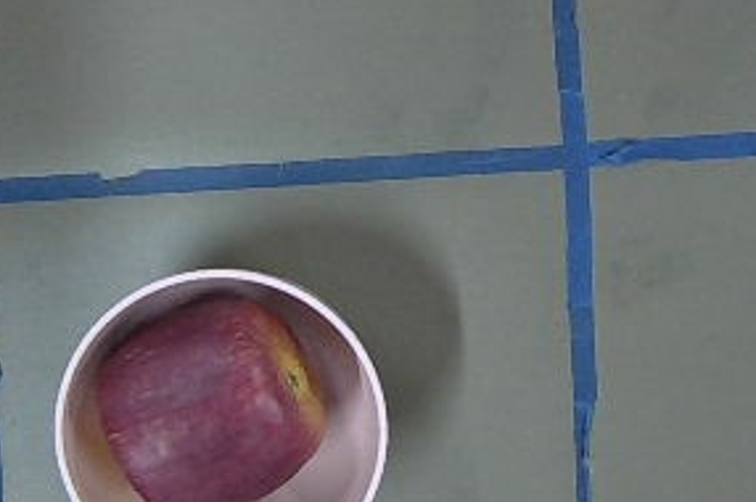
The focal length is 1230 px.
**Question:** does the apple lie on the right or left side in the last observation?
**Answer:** left

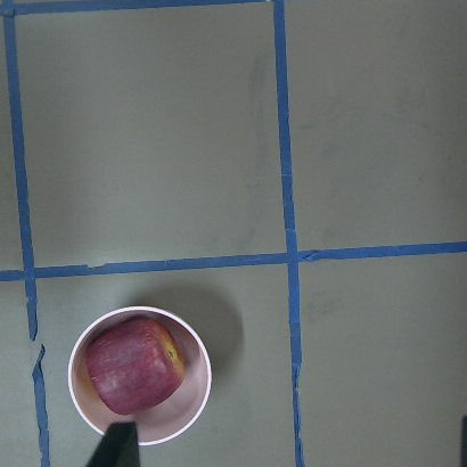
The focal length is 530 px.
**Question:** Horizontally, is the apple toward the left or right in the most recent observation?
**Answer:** left

